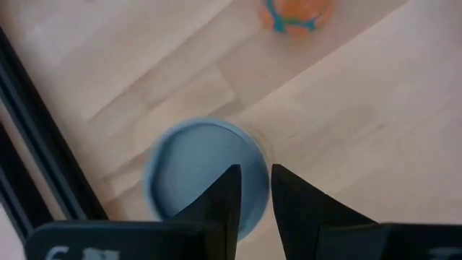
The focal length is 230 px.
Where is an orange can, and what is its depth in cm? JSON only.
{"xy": [296, 14], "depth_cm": 18.4}
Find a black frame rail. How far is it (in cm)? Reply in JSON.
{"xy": [45, 172], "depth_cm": 20.4}
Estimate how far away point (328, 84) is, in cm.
18.1
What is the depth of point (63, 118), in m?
0.219
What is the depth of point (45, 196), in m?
0.211
